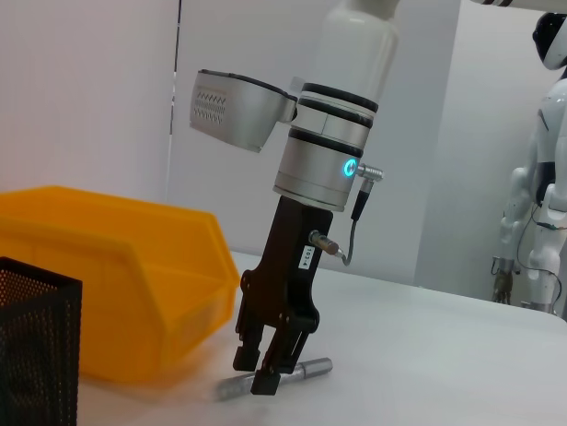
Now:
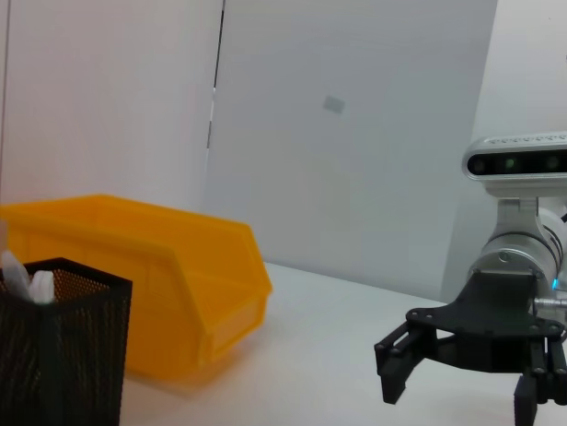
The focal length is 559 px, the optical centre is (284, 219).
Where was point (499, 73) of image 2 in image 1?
[463, 53]
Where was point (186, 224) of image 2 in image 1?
[146, 216]
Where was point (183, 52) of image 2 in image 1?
[138, 33]
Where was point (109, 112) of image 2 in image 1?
[60, 98]
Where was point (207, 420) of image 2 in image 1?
[174, 425]
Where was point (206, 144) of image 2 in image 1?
[168, 131]
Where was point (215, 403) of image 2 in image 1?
[183, 406]
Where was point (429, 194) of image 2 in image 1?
[400, 176]
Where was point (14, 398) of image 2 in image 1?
out of view
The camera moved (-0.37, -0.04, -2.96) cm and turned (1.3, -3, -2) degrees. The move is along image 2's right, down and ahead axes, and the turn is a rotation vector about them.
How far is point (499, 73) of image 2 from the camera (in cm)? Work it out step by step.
Same point in image 1: (463, 53)
Lens distortion: small
With the camera's turn undone = (463, 53) rotated by (-1.3, 3, 2) degrees = (500, 71)
Parallax in y = 71 - 73 = -2 px, too small to triangulate
Estimated depth: about 241.4 cm
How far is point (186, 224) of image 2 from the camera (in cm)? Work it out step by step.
Same point in image 1: (146, 216)
Lens distortion: small
With the camera's turn undone = (146, 216) rotated by (-1.3, 3, 2) degrees = (177, 224)
Parallax in x = 177 - 186 = -9 px, too small to triangulate
Estimated depth: about 57.3 cm
